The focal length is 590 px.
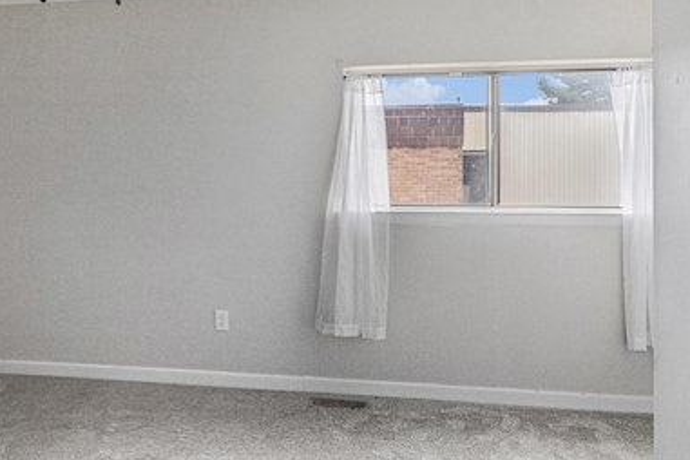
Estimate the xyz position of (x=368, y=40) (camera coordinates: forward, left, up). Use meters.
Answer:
(3.37, -0.13, 1.10)

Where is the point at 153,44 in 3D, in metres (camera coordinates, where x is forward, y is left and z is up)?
(3.45, 1.19, 1.15)

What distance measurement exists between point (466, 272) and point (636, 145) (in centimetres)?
111

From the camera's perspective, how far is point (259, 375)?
3.55 m

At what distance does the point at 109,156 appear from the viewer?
11.5 feet

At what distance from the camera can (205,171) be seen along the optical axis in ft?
11.4

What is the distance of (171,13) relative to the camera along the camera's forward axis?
3430mm

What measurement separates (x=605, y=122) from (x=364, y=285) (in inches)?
63.3

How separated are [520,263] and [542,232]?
0.68ft

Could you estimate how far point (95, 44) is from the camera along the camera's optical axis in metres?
3.48

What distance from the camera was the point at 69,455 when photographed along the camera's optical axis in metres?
2.59

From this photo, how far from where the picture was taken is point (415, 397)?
3490mm

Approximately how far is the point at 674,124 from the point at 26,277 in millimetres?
3549

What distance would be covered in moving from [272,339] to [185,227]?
863 millimetres

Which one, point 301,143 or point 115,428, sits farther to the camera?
point 301,143

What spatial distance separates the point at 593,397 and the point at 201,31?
121 inches

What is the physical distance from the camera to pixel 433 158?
3474 mm

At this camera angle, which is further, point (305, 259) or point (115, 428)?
point (305, 259)

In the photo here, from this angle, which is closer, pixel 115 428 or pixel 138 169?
pixel 115 428

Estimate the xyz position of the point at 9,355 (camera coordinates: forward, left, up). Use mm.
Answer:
(3635, 2169, -813)

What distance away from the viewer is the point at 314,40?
3386 millimetres
